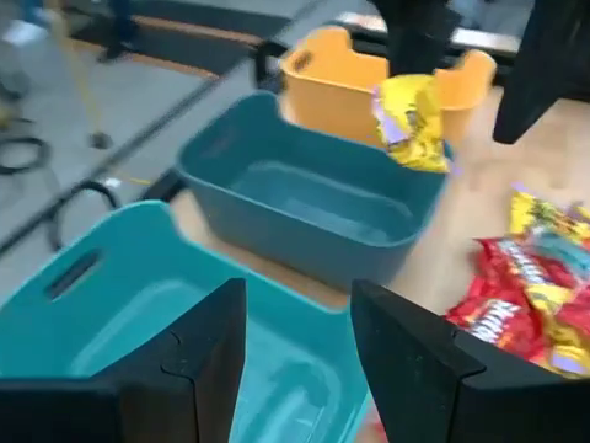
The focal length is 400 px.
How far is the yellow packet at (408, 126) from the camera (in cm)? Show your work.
Physical size ≈ 5.3 cm
Endpoints: (402, 75), (414, 168)
Apparent size = √((414 - 402)² + (168 - 75)²) = 94 px
Depth = focal length · physical size / apparent size = 400 · 5.3 / 94 = 22.6 cm
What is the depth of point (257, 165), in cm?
42.3
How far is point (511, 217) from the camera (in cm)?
36.1
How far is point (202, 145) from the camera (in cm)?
35.2
